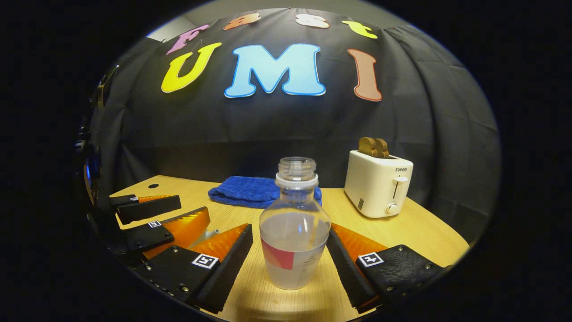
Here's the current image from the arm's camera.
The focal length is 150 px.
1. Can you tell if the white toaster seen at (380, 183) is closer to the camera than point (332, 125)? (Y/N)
Y
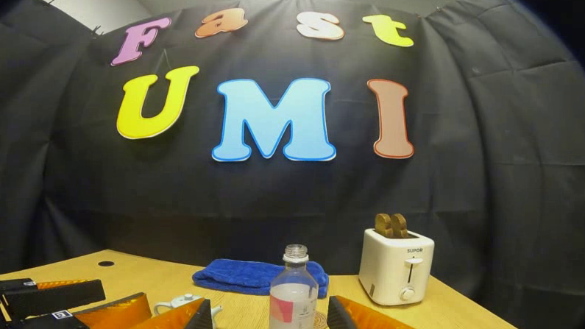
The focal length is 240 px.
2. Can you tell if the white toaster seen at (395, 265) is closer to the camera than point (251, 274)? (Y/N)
Y
